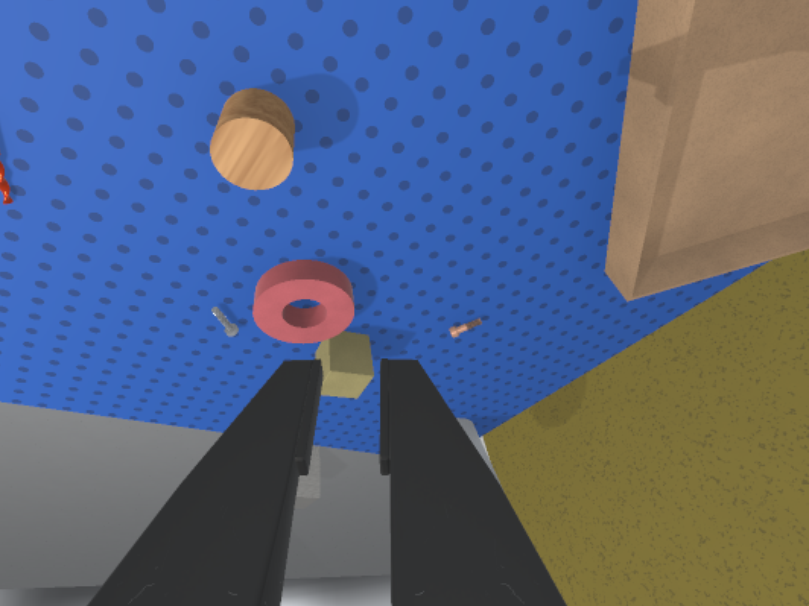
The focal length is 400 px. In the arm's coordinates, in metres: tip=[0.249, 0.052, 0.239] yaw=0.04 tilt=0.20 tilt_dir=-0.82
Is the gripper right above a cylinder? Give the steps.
Cylinder: at (254, 140)
Going straight down, the gripper lands at: (330, 125)
Offset right in the picture ≈ -0.035 m
Offset up in the picture ≈ 0.011 m, ignoring height (the point only appears below the landing spot because of the viewpoint)
Picture right, in the arm's axes = (cos(yaw), sin(yaw)) = (cos(0.04), sin(0.04)) = (0.999, 0.040)
Picture up, in the arm's axes = (-sin(yaw), cos(yaw)) = (-0.040, 0.999)
Move = offset right × picture right + offset up × picture up = -0.035 × (0.999, 0.040) + 0.011 × (-0.040, 0.999) = (-0.035, 0.010) m
Target = tip + move = (0.249, 0.052) + (-0.035, 0.010) = (0.214, 0.062) m
Length of the move = √((-0.035)² + 0.010²) = 0.036 m
Lined up (within 0.02 m)? 0.036 ≥ 0.02, so no
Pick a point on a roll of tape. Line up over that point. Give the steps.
Roll of tape: at (303, 284)
Going straight down, the gripper lands at: (330, 125)
Offset right in the picture ≈ -0.029 m
Offset up in the picture ≈ -0.100 m
Picture right, in the arm's axes = (cos(yaw), sin(yaw)) = (cos(0.04), sin(0.04)) = (0.999, 0.040)
Picture up, in the arm's axes = (-sin(yaw), cos(yaw)) = (-0.040, 0.999)
Move = offset right × picture right + offset up × picture up = -0.029 × (0.999, 0.040) + (-0.100) × (-0.040, 0.999) = (-0.025, -0.101) m
Target = tip + move = (0.249, 0.052) + (-0.025, -0.101) = (0.224, -0.049) m
Length of the move = √((-0.025)² + (-0.101)²) = 0.104 m
Lined up before the move (within 0.02 m)? 0.104 ≥ 0.02, so no
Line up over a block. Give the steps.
Block: at (345, 365)
Going straight down, the gripper lands at: (330, 125)
Offset right in the picture ≈ -0.008 m, ignoring height (the point only appears right of the landing spot because of the viewpoint)
Offset up in the picture ≈ -0.180 m
Picture right, in the arm's axes = (cos(yaw), sin(yaw)) = (cos(0.04), sin(0.04)) = (0.999, 0.040)
Picture up, in the arm's axes = (-sin(yaw), cos(yaw)) = (-0.040, 0.999)
Move = offset right × picture right + offset up × picture up = -0.008 × (0.999, 0.040) + (-0.180) × (-0.040, 0.999) = (-0.001, -0.180) m
Target = tip + move = (0.249, 0.052) + (-0.001, -0.180) = (0.248, -0.128) m
Length of the move = √((-0.001)² + (-0.180)²) = 0.180 m
Lined up before the move (within 0.02 m)? 0.180 ≥ 0.02, so no
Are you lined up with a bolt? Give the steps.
Bolt: at (225, 322)
Going straight down, the gripper lands at: (330, 125)
Offset right in the picture ≈ -0.094 m
Offset up in the picture ≈ -0.145 m
Picture right, in the arm's axes = (cos(yaw), sin(yaw)) = (cos(0.04), sin(0.04)) = (0.999, 0.040)
Picture up, in the arm's axes = (-sin(yaw), cos(yaw)) = (-0.040, 0.999)
Move = offset right × picture right + offset up × picture up = -0.094 × (0.999, 0.040) + (-0.145) × (-0.040, 0.999) = (-0.088, -0.149) m
Target = tip + move = (0.249, 0.052) + (-0.088, -0.149) = (0.161, -0.097) m
Length of the move = √((-0.088)² + (-0.149)²) = 0.173 m
Lined up (within 0.02 m)? 0.173 ≥ 0.02, so no
